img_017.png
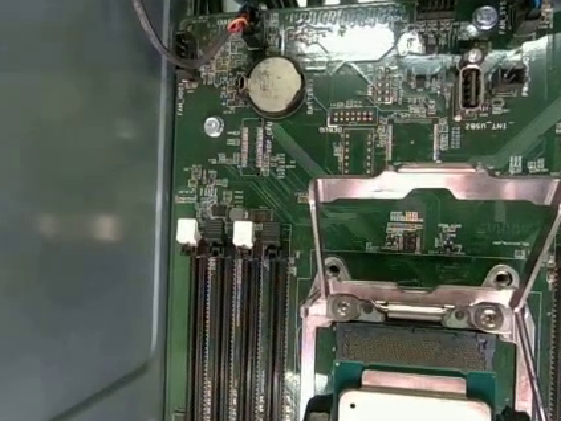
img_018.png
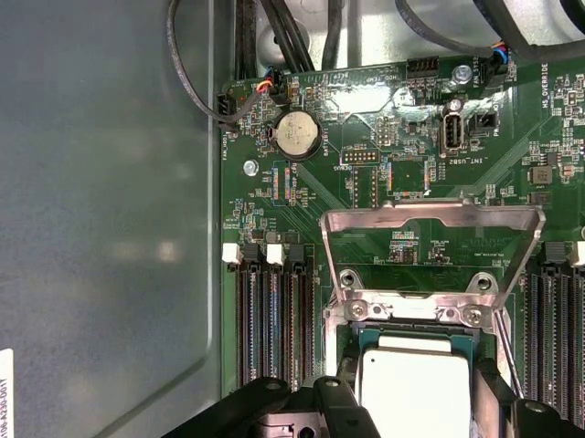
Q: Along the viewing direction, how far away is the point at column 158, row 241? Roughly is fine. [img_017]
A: 7 inches
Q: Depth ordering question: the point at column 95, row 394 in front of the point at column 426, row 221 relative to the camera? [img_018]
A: yes
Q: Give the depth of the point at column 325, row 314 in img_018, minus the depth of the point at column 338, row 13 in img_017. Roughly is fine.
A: -1 inch
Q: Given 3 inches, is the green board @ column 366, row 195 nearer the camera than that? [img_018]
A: no
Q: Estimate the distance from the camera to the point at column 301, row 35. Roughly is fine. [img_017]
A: 7 inches
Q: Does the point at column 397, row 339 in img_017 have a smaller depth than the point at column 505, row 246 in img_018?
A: no
